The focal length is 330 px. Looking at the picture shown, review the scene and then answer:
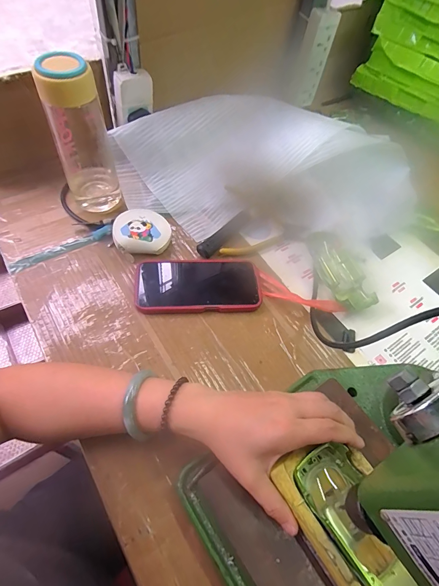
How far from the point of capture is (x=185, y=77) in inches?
23.55

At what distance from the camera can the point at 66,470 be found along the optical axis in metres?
0.527

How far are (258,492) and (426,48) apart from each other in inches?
31.17

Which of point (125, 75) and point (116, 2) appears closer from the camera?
point (116, 2)

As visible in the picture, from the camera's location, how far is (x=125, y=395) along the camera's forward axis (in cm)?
30.7

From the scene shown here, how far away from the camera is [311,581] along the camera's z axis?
261mm

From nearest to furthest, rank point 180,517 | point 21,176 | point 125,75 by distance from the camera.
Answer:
point 180,517 < point 125,75 < point 21,176

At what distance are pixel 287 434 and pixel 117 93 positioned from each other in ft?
1.708

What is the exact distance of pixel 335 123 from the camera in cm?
49.2

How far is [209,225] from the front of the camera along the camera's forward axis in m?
0.520

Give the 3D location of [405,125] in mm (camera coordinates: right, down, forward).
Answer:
(402, -361, 710)

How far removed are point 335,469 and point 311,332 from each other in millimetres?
179

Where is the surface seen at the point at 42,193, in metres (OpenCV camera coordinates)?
(-0.281, -0.158, 0.522)

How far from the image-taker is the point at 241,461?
0.272 metres

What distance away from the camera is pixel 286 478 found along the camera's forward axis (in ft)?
0.889

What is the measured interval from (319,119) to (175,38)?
27.2cm

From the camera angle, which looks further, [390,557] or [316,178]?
[316,178]

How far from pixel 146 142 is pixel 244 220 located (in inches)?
7.59

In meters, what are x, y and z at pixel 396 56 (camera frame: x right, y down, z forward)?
(0.342, -0.457, 0.636)

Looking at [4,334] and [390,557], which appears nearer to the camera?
[390,557]

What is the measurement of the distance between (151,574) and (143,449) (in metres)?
0.104

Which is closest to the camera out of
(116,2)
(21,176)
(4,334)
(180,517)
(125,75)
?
(180,517)

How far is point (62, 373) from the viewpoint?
0.324 meters
